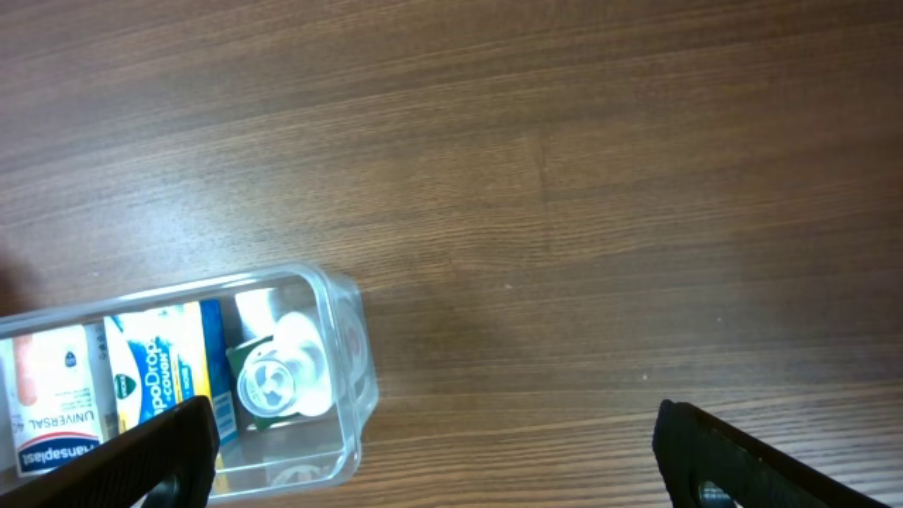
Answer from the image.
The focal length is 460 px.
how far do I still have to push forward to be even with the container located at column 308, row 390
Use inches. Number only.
7.4
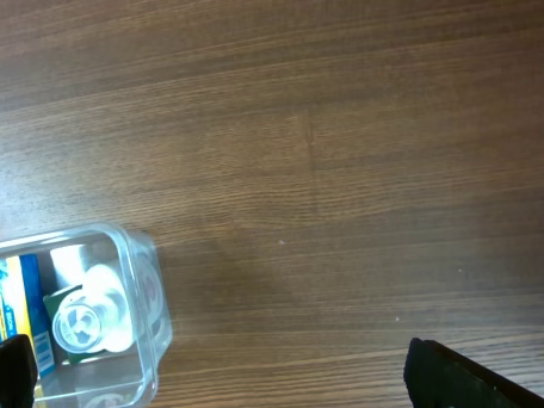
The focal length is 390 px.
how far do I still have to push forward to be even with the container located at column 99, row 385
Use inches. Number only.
7.0
